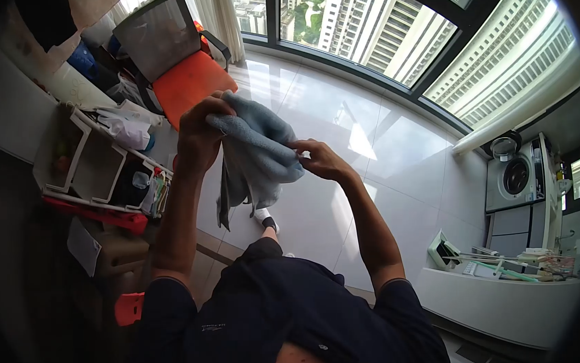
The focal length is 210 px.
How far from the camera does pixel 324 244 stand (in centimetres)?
127.8

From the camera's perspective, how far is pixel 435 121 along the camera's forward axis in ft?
4.921

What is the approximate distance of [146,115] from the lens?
834 millimetres

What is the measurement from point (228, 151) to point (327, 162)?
0.193 meters

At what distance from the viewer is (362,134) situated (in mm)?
1547

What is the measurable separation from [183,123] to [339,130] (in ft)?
7.225

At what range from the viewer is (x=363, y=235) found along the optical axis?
0.419 m

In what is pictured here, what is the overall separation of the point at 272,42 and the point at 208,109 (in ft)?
5.315

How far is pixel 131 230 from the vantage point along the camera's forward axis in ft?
3.040

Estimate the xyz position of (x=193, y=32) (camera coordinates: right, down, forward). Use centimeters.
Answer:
(-59.0, -91.4, 95.7)

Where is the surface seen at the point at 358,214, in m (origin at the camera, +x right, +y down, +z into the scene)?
(0.144, 0.070, 0.422)

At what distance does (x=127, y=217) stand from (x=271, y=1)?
5.486 ft

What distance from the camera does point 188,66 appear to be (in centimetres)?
112.3

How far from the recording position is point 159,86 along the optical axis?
3.663ft

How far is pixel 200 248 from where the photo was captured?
1269 millimetres

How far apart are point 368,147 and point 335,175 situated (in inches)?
48.13

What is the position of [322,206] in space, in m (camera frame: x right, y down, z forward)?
(0.189, 0.149, 1.231)

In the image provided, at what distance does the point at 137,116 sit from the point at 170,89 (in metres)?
0.435
